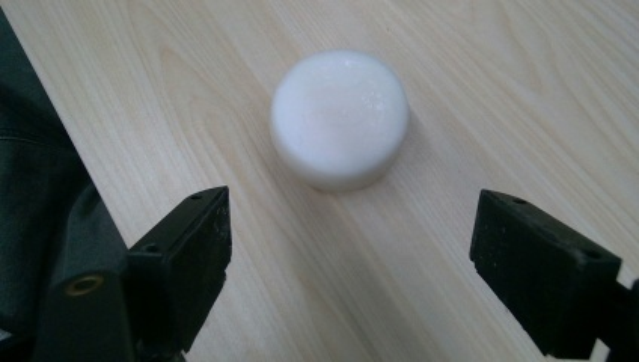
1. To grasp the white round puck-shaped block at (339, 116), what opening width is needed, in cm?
6 centimeters
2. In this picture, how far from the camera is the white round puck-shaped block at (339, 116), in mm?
145 millimeters
